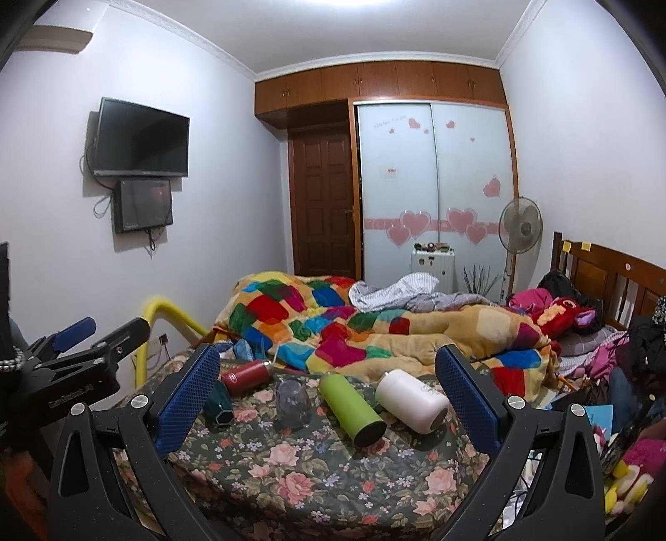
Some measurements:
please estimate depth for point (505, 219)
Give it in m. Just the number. 1.475
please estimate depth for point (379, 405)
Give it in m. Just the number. 0.480
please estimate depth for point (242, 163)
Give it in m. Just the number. 2.211
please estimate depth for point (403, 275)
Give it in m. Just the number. 2.336
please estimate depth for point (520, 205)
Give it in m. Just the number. 1.421
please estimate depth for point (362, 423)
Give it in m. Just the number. 0.375
